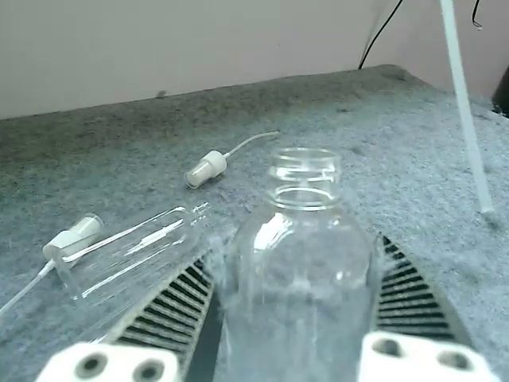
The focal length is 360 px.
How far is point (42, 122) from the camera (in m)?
0.392
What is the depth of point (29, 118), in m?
0.395
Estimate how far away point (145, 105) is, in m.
0.449
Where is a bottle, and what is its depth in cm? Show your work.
Pixel: (301, 290)
Opposite edges: (227, 265), (374, 265)
Size in pixels = 374 - 227 = 147 px
True size ≈ 4.6 cm
Depth = focal length * true size / size in pixels = 360 * 4.6 / 147 = 11.3 cm
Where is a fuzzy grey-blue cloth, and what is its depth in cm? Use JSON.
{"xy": [114, 161], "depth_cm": 35.4}
